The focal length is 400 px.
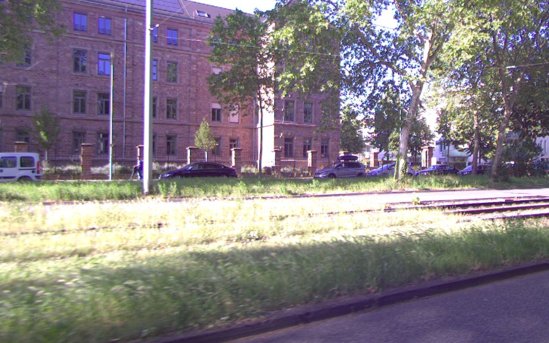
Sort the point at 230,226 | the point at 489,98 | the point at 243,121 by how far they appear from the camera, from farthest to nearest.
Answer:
the point at 243,121 → the point at 489,98 → the point at 230,226

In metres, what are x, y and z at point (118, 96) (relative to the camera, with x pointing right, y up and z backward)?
(-15.44, 7.25, -41.77)

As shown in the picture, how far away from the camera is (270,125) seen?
4293 cm

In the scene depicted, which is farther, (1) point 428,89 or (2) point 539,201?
(1) point 428,89

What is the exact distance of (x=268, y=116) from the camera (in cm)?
4337

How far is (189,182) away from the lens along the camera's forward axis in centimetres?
1932

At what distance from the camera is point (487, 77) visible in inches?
1354

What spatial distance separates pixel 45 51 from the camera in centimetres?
3916

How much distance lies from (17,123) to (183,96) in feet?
48.5

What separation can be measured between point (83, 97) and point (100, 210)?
34.7 meters

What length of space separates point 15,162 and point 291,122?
26.8m

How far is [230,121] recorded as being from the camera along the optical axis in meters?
46.5

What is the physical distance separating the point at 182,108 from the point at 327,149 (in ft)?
54.5

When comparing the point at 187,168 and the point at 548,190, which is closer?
the point at 548,190

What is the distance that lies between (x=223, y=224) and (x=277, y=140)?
116 ft

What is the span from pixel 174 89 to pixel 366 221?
38.6m

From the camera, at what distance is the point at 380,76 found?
83.3 feet

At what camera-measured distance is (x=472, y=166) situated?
111 feet

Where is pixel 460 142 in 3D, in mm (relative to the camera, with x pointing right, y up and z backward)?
(27551, 4179, -56313)

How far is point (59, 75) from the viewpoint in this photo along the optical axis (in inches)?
1563

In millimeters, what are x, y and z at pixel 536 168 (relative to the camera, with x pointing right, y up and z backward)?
(23604, 252, -33511)

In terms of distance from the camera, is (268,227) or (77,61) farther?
(77,61)

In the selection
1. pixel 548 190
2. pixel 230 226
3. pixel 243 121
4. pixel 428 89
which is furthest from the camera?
pixel 243 121
